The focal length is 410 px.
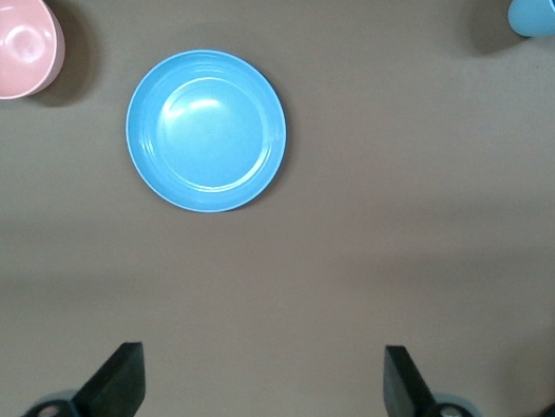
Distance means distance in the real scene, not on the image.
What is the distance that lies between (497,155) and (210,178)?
377mm

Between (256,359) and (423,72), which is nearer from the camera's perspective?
(423,72)

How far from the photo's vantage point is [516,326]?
0.563 meters

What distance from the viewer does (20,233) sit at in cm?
57.4

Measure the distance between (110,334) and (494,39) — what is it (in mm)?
652

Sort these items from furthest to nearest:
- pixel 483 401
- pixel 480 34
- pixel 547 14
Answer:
pixel 483 401, pixel 480 34, pixel 547 14

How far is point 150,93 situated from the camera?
1.683 ft

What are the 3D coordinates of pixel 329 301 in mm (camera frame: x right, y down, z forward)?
(74, 130, 570)

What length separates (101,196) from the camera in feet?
1.833

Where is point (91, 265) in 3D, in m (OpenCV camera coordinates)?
(-0.259, 0.079, 0.577)

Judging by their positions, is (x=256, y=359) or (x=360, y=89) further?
(x=256, y=359)

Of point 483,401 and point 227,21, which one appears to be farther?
point 483,401

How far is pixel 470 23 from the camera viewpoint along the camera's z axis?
1.617ft

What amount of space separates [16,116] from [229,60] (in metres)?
0.293

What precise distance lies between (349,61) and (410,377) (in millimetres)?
457

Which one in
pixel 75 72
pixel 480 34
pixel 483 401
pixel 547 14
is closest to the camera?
pixel 547 14

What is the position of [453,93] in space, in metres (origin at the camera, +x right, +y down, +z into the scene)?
(0.225, -0.147, 0.509)

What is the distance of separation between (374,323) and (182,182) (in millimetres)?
329

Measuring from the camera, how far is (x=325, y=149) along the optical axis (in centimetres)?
53.1

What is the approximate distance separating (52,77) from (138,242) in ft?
0.755

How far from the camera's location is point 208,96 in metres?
0.520

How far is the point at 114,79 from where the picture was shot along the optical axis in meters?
0.529

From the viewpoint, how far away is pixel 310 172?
1.765 feet
